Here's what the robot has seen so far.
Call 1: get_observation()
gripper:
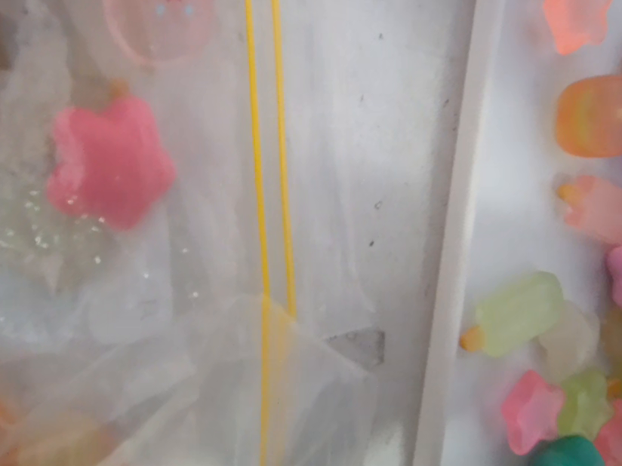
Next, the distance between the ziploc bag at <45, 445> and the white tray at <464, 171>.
about 11.1 cm
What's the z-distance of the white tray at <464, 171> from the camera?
about 13.2 cm
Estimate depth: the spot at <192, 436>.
about 11.3 cm
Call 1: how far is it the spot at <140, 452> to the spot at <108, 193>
about 5.3 cm
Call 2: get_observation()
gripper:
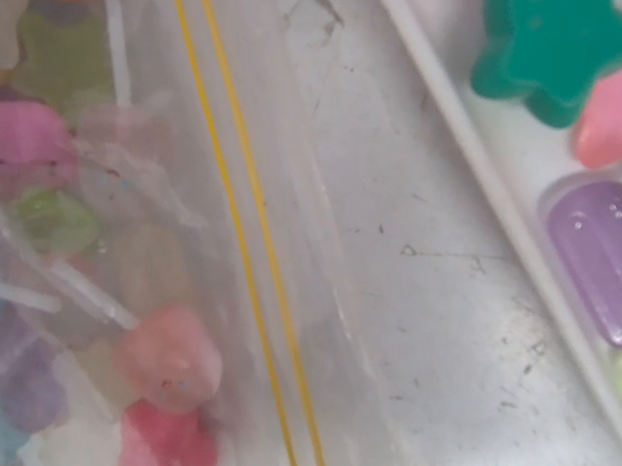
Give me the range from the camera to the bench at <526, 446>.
about 11.1 cm
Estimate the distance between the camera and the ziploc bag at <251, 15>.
about 9.7 cm
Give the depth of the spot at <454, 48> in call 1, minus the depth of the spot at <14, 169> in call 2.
3.2 cm
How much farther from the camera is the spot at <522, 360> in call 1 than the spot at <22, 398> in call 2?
2.5 cm
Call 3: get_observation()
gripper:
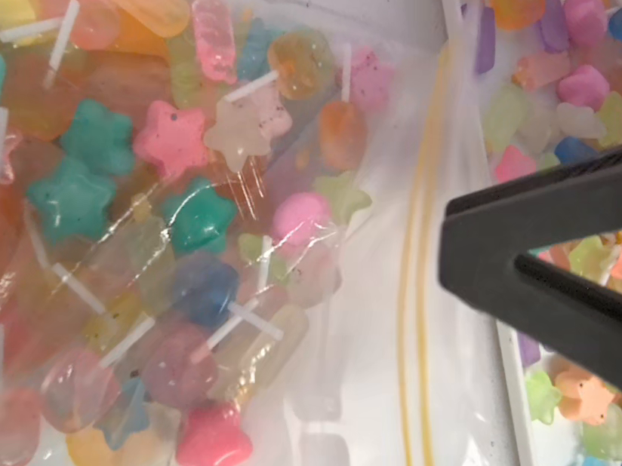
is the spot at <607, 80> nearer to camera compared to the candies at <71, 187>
no
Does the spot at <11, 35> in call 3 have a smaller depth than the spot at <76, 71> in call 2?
no
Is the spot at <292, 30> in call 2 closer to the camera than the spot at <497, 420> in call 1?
yes
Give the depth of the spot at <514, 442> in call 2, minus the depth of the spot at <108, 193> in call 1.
2.0 cm
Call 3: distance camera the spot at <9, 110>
about 13.7 cm
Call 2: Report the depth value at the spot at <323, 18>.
about 9.5 cm
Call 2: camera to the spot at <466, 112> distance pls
about 9.2 cm
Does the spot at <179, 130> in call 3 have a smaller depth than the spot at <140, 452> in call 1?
no
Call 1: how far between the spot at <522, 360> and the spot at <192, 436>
about 9.3 cm
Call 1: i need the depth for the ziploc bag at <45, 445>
about 9.7 cm
